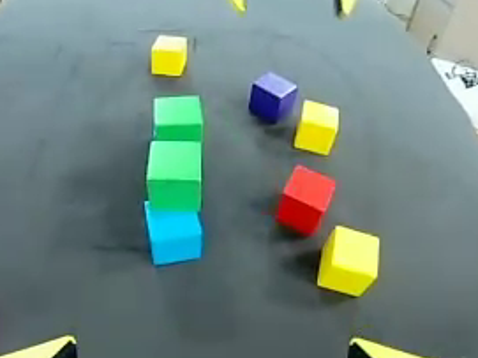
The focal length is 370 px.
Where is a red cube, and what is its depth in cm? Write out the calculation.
Pixel: (306, 200)
Edges: (290, 228), (318, 173)
Apparent size = sqrt((318 - 290)**2 + (228 - 173)**2) = 62 px
True size ~ 4.3 cm
Distance = focal length * true size / apparent size = 370 * 4.3 / 62 = 25.7 cm
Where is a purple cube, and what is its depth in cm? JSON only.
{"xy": [274, 94], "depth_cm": 30.2}
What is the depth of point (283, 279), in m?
0.23
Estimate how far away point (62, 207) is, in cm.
25.6
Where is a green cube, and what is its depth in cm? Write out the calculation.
Pixel: (171, 161)
Edges: (174, 141), (174, 210)
Apparent size = 210 - 141 = 69 px
True size ~ 4.0 cm
Distance = focal length * true size / apparent size = 370 * 4.0 / 69 = 21.4 cm
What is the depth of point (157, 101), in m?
0.24
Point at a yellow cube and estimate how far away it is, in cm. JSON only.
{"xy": [348, 261], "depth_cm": 21.0}
